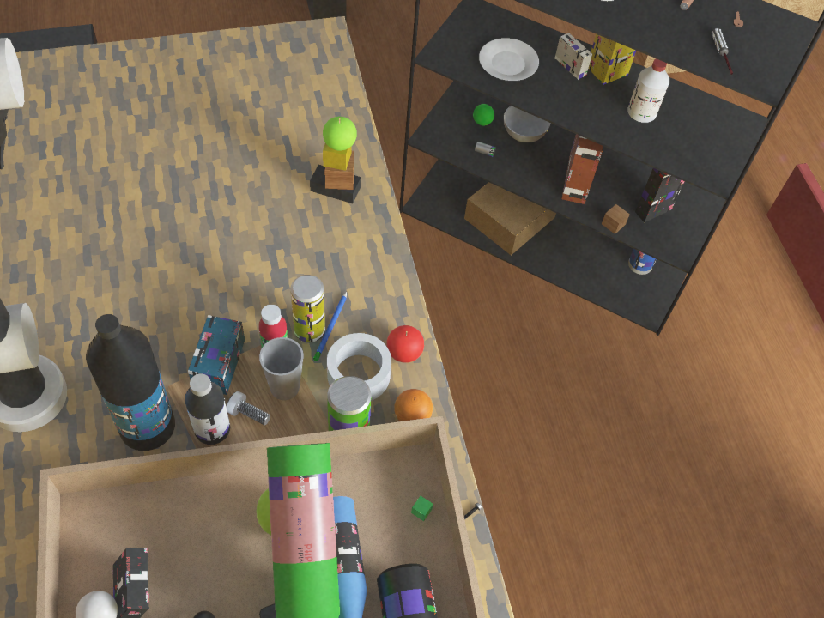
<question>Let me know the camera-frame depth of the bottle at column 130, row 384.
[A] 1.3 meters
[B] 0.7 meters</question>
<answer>A</answer>
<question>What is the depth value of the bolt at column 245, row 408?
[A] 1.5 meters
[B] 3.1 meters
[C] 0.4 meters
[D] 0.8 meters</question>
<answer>A</answer>
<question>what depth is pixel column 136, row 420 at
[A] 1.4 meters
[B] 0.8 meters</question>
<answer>A</answer>
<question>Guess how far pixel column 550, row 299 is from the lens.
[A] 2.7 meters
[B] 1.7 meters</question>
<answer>A</answer>
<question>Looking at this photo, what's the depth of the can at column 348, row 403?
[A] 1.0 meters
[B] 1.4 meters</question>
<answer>B</answer>
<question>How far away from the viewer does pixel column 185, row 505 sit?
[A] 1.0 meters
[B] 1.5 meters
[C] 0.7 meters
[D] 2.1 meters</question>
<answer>B</answer>
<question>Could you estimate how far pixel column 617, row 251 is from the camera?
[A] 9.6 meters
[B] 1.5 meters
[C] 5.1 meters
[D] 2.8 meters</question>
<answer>D</answer>
